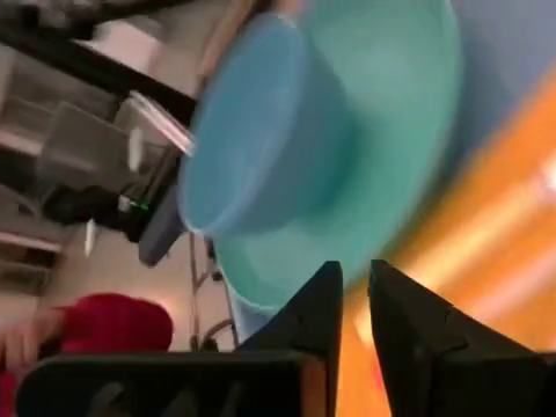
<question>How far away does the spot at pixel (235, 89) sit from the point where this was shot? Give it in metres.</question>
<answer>0.295 m</answer>
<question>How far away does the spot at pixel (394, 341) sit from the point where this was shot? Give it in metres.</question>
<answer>0.078 m</answer>
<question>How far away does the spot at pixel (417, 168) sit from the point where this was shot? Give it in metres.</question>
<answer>0.208 m</answer>
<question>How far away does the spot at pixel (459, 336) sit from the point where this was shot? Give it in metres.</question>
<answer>0.060 m</answer>
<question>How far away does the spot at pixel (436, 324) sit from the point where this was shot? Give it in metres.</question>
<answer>0.064 m</answer>
